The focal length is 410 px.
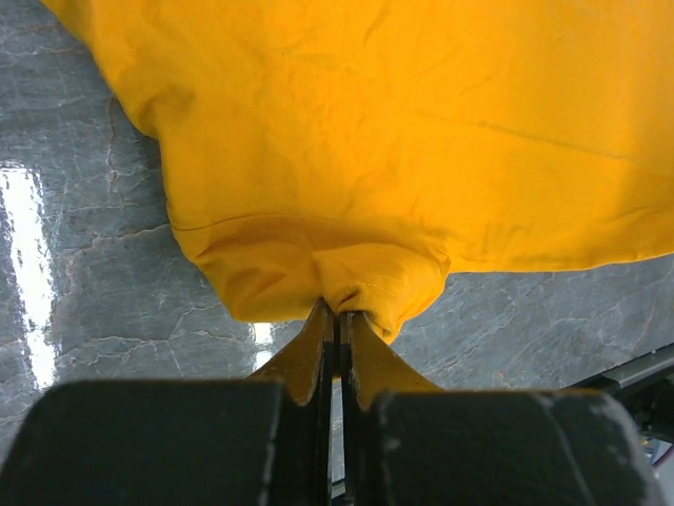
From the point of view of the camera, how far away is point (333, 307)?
132 millimetres

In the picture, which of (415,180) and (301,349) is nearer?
(301,349)

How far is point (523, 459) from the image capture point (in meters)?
0.03

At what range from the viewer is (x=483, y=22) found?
0.27 meters

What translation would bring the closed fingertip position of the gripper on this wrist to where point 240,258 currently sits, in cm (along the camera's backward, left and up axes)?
(-4.5, 4.6, 1.7)

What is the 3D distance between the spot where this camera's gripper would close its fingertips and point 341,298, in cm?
1.5

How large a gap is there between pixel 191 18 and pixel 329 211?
11.4cm

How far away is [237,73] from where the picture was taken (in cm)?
19.6

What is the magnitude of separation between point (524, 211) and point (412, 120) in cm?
12.9

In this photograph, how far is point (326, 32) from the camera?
0.716ft

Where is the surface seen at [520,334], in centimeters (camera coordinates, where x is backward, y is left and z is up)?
(-35.1, -15.2, -6.8)

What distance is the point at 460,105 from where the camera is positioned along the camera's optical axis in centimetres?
27.0

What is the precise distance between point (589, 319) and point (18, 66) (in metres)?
0.46

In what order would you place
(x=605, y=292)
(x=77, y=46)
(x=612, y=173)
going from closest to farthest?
1. (x=77, y=46)
2. (x=612, y=173)
3. (x=605, y=292)

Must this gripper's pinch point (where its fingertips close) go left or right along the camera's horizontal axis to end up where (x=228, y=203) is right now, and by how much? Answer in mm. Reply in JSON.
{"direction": "left", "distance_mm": 55}

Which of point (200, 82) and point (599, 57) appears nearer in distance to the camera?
point (200, 82)

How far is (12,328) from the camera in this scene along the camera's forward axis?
0.573 ft

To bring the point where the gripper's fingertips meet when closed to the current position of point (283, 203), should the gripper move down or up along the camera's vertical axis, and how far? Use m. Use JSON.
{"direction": "up", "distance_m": 0.046}

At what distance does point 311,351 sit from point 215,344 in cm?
14.3

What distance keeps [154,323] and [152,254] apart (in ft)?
0.11

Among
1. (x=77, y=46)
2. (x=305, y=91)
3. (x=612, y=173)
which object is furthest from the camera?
(x=612, y=173)

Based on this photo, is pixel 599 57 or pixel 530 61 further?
pixel 599 57

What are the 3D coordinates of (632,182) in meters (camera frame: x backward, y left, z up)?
(-0.390, -0.277, 0.069)

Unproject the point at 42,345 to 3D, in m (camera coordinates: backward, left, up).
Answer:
(-0.181, 0.133, -0.040)

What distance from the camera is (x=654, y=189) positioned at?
0.41 metres

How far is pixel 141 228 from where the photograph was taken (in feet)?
0.63

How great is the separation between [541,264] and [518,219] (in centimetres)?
5.3
